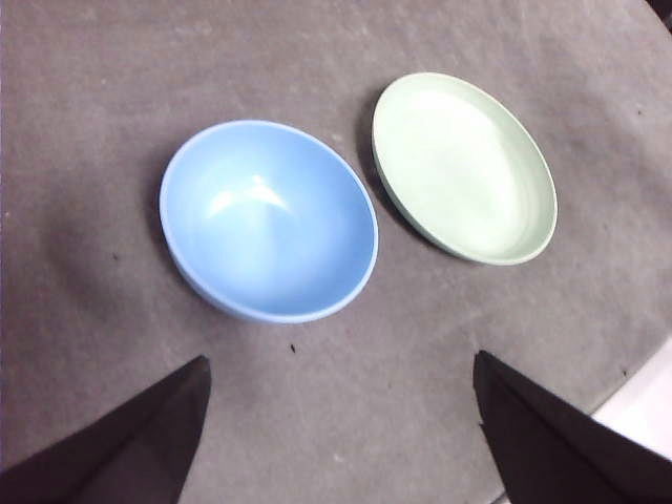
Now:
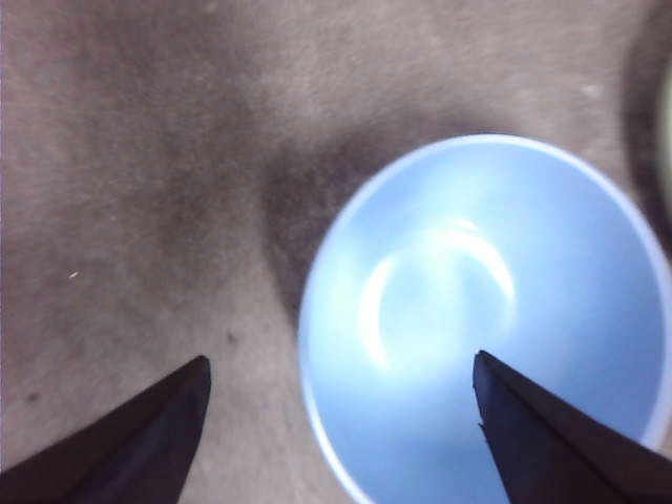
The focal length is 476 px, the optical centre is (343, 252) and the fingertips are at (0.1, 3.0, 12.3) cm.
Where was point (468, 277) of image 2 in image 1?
[267, 213]
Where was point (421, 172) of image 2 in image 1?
[228, 140]
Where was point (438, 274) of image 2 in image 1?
[248, 212]
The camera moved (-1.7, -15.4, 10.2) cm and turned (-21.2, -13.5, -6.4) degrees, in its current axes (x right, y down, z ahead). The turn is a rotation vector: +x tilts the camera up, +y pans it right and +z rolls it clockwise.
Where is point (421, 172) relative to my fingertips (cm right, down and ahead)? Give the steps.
In image 1: (228, 140)
Lens distortion: small
With the camera's turn undone = (228, 140) rotated by (21.2, 13.5, 6.4) degrees = (359, -76)
Parallax in y = -76 - 172 = -248 px
Pixels from centre = -76 - 252 = -328 px
Depth = (focal length * move down - pixels from centre * move ahead) / parallax = (476 * (-15.4) - (-328) * 10.2) / (-248) = (-7330.4 - (-3345.6)) / (-248) = -3984.8 / (-248) = 16.1 cm
Right of the camera = (x - centre x) * depth / focal length = (421 - 343) * 16.1 / 476 = 2.6 cm
Down from the camera = (y - centre y) * depth / focal length = (172 - 252) * 16.1 / 476 = -2.7 cm
From the fingertips = (right, down, depth) - fingertips = (2.6, -2.7, 16.1) - (0.1, 3.0, 12.3) = (2.5, -5.7, 3.8) cm
Is that point where the fingertips would close? no
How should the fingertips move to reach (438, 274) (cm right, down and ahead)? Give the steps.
In image 1: (248, 212)
Lens distortion: small
With the camera's turn undone = (248, 212) rotated by (21.2, 13.5, 6.4) degrees = (374, 17)
Parallax in y = 17 - 274 = -257 px
Pixels from centre = 17 - 252 = -235 px
Depth = (focal length * move down - pixels from centre * move ahead) / parallax = (476 * (-15.4) - (-235) * 10.2) / (-257) = (-7330.4 - (-2397)) / (-257) = -4933.4 / (-257) = 19.2 cm
Right of the camera = (x - centre x) * depth / focal length = (438 - 343) * 19.2 / 476 = 3.8 cm
Down from the camera = (y - centre y) * depth / focal length = (274 - 252) * 19.2 / 476 = 0.9 cm
From the fingertips = (right, down, depth) - fingertips = (3.8, 0.9, 19.2) - (0.1, 3.0, 12.3) = (3.7, -2.1, 6.9) cm
Is that point where the fingertips would close? no
